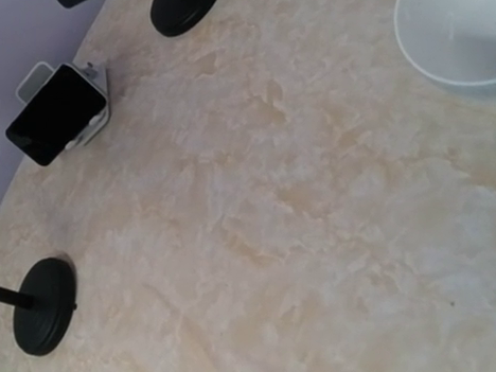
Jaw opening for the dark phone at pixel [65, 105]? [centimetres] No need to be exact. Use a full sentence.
The width of the dark phone at pixel [65, 105] is 7 cm.
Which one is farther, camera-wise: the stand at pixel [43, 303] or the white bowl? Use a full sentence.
In this photo, of the stand at pixel [43, 303] and the white bowl, the more distant one is the stand.
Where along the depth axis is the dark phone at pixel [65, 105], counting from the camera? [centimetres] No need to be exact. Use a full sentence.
The dark phone at pixel [65, 105] is at a depth of 62 cm.
